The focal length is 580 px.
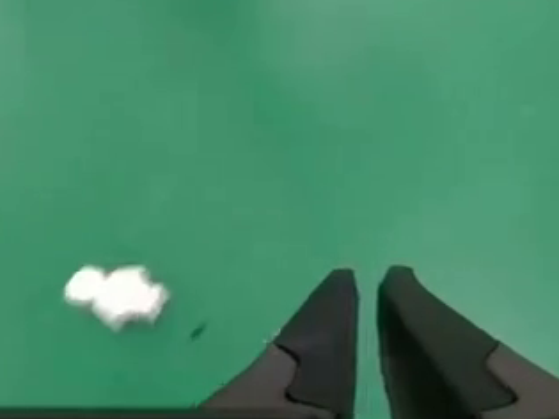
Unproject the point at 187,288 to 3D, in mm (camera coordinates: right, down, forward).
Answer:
(-34, 30, 222)

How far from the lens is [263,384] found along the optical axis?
0.211ft

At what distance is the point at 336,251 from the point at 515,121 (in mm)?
92

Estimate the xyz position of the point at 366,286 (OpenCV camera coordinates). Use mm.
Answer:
(15, 13, 96)

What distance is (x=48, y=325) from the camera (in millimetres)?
225

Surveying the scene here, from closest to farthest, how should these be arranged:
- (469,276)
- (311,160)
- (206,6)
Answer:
(469,276)
(311,160)
(206,6)

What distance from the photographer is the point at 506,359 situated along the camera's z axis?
0.070 metres

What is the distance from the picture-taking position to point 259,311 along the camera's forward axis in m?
0.211

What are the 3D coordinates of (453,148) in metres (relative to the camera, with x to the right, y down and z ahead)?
(0.071, -0.025, 0.231)

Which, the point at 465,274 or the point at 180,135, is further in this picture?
the point at 180,135

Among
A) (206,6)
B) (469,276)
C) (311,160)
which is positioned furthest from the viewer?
(206,6)

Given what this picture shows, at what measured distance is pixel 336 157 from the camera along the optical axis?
0.239m

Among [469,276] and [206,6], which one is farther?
[206,6]

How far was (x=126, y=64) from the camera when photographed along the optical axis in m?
0.294

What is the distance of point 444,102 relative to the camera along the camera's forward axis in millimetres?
243

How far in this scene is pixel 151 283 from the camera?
22.3 cm

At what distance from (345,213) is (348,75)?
7.3 cm

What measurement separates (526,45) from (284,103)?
11.1 cm

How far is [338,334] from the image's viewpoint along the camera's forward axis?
77 millimetres

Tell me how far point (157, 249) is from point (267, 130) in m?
0.069

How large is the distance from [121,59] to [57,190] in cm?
7.9

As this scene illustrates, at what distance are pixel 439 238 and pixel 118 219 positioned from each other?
13.1 cm

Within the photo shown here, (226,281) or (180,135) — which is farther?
(180,135)
